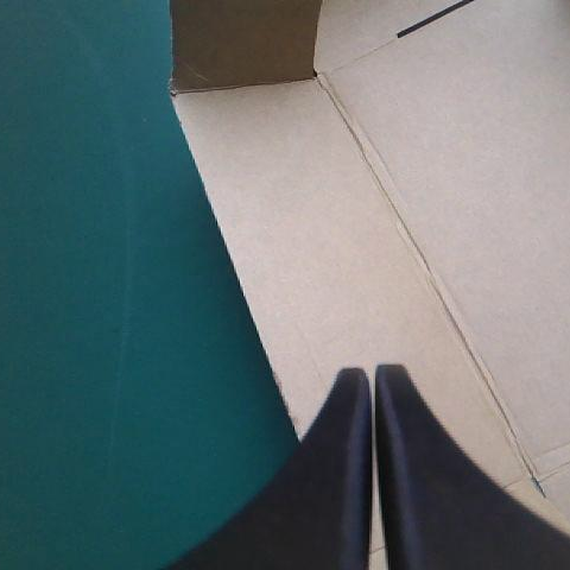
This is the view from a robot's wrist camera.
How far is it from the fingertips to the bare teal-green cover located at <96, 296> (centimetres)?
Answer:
30.3cm
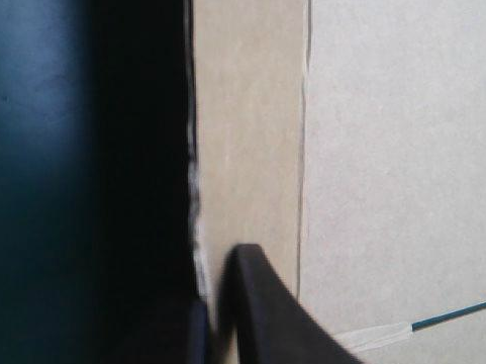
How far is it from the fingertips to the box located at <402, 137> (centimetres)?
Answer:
11.4cm
